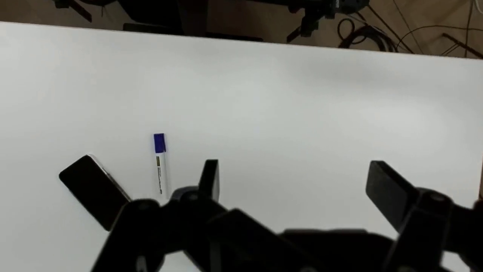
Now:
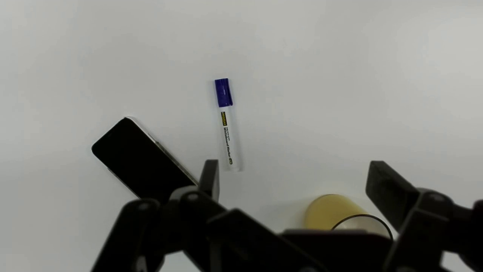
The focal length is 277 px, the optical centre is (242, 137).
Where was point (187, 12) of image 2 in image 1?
[138, 88]
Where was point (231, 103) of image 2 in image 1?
[165, 150]
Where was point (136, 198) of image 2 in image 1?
[88, 214]
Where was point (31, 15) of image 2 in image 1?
[28, 82]
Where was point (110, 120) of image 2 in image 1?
[74, 156]
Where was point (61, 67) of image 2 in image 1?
[44, 118]
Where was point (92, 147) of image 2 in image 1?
[59, 174]
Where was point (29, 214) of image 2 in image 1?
[4, 221]
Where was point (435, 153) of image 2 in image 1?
[312, 195]
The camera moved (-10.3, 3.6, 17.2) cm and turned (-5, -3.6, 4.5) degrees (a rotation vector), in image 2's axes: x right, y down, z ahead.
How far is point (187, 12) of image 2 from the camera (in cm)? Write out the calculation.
Match in image 1: (138, 88)
Lens distortion: small
With the camera's turn undone = (138, 88) rotated by (5, 3.6, -4.5) degrees = (151, 72)
Shift in y = 72 − 12 = 60 px
Pixels from centre = 72 − 137 = -65 px
Depth = (focal length × move down − pixels from centre × move ahead) / shift = (277 × 3.6 − (-65) × 17.2) / 60 = (997.2 − (-1118)) / 60 = 2115.2 / 60 = 35.3 cm
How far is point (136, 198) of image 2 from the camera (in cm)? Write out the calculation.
Match in image 1: (88, 214)
Lens distortion: small
With the camera's turn undone = (88, 214) rotated by (5, 3.6, -4.5) degrees = (118, 197)
Shift in x = 118 − 136 = -18 px
Pixels from centre = 118 − 242 = -124 px
Depth = (focal length × move right − pixels from centre × move ahead) / shift = (277 × (-10.3) − (-124) × 17.2) / (-18) = (-2853.1 − (-2132.8)) / (-18) = -720.3 / (-18) = 40.0 cm
